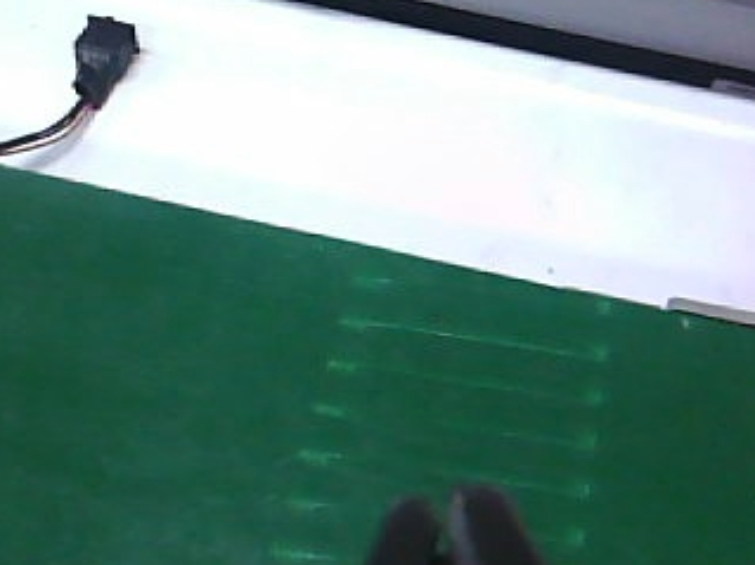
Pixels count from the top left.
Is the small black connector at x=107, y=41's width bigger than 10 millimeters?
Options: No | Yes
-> Yes
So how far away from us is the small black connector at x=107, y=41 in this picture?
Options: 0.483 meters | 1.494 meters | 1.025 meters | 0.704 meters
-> 0.483 meters
